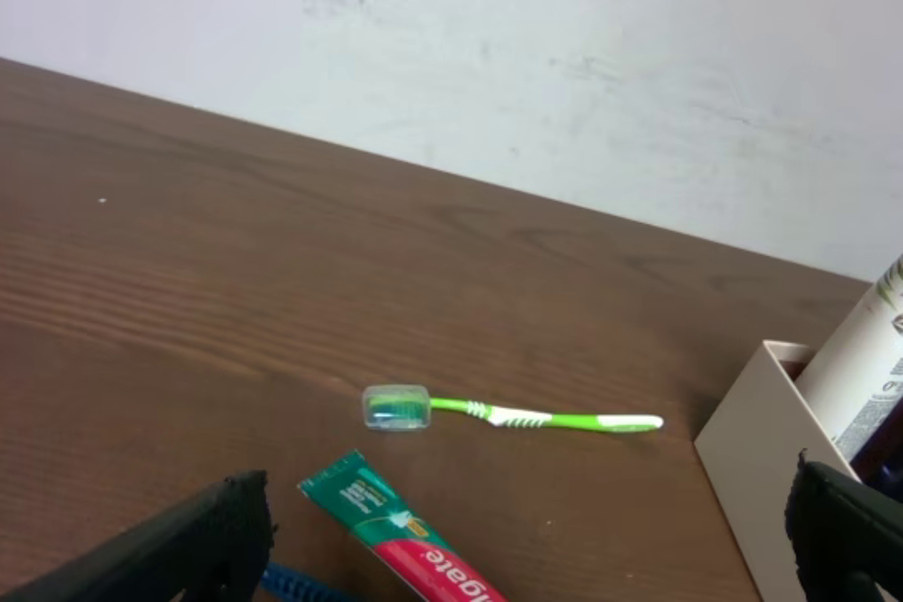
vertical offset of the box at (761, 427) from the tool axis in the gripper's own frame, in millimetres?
The gripper's vertical error to the box at (761, 427), expressed in its own frame, is 120 mm down.

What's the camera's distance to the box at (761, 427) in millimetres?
About 297 mm.

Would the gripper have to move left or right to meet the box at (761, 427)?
I'd say right.

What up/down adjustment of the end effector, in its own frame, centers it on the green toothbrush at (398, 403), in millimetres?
The up/down move of the end effector in its own frame that lines it up with the green toothbrush at (398, 403) is 114 mm down.

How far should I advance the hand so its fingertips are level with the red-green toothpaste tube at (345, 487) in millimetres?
Around 122 mm forward.

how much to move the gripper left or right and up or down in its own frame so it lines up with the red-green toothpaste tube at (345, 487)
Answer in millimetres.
The alignment correction needed for the red-green toothpaste tube at (345, 487) in the tool frame is 83 mm left and 120 mm down.

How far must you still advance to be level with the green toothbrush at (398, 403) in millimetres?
179 mm more.

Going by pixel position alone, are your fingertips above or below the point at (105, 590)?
The fingertips appear above the point at (105, 590) in the image.

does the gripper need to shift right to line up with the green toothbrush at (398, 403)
No

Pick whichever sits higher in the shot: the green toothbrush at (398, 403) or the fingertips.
In the shot, the green toothbrush at (398, 403) appears higher than the fingertips.

